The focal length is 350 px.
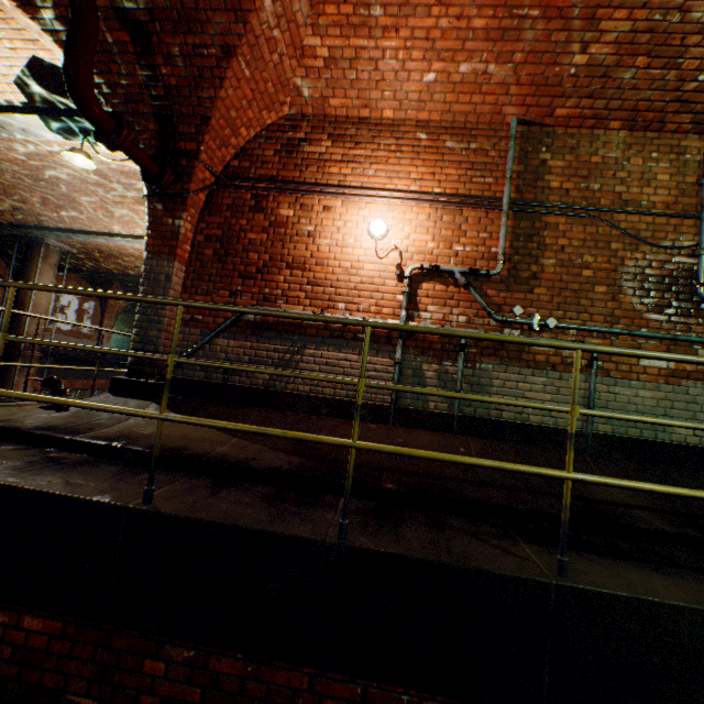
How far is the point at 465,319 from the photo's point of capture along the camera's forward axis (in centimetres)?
436

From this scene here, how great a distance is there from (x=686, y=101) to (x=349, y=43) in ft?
12.7

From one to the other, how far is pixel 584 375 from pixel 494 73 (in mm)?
3637

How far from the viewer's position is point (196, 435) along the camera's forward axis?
3664 millimetres

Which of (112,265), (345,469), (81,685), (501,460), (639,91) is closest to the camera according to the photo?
(81,685)

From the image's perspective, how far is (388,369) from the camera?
4.39 m

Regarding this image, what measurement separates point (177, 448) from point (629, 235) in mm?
5553

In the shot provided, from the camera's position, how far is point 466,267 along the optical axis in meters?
4.42

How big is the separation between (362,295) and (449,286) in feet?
3.60

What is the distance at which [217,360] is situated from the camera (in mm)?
4605

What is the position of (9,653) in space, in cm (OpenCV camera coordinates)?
(-215, 189, 221)

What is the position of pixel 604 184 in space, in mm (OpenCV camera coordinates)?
(3132, -2081, 4367)

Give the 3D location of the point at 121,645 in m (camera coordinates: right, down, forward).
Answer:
(-1.41, 1.79, 2.15)

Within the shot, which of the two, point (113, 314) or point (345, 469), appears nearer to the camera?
point (345, 469)

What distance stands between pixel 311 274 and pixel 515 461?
10.7ft

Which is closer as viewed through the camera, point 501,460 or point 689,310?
point 501,460

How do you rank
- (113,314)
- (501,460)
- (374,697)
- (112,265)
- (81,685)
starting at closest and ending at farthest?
(374,697) → (81,685) → (501,460) → (112,265) → (113,314)

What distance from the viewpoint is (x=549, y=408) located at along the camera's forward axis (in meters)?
2.05

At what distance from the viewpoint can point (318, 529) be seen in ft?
7.11

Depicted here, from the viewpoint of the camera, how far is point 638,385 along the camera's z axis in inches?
162

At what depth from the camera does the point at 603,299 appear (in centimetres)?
424

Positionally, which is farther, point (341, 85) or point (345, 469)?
point (341, 85)

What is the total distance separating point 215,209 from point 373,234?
7.26ft
